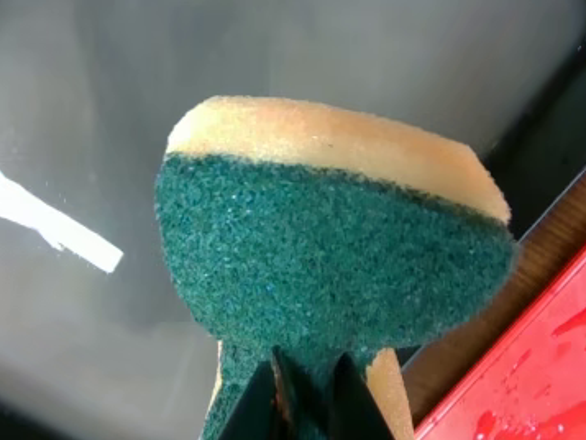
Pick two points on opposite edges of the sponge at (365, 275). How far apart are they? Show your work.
Real size ≈ 5.5 cm
Endpoints: (174, 284), (510, 269)
Size in the image = sqrt((510 - 174)^2 + (284 - 269)^2) = 336 px
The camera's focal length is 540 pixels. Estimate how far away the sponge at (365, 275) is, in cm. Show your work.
Depth = focal length * real size / size in the image = 540 * 5.5 / 336 = 8.8 cm
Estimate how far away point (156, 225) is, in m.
0.192
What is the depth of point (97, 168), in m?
0.185
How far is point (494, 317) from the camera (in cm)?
20.1
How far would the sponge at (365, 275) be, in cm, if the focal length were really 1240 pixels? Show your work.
Depth = focal length * real size / size in the image = 1240 * 5.5 / 336 = 20.3 cm
